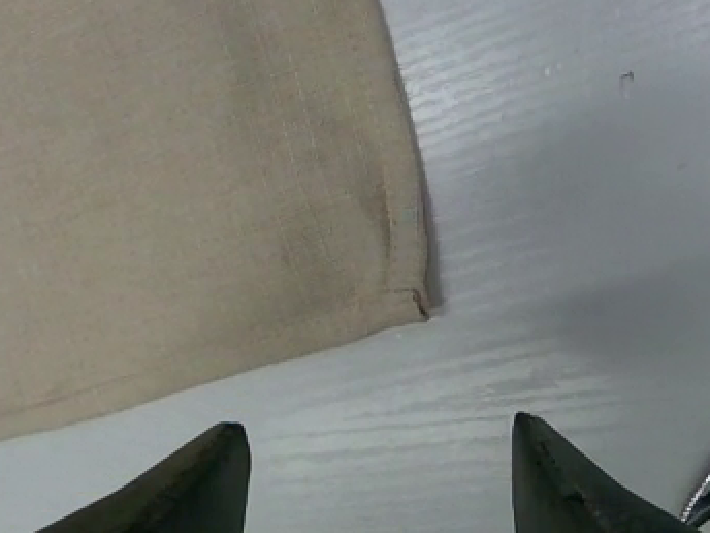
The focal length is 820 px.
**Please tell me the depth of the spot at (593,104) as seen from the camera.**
About 18.4 centimetres from the camera.

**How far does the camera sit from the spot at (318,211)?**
Approximately 21.5 centimetres.

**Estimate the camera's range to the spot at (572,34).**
Around 18.3 centimetres.

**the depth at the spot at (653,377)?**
Looks like 19.0 centimetres.

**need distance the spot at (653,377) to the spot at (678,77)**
It comes to 6.9 centimetres.

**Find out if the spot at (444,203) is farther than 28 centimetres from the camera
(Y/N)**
N.

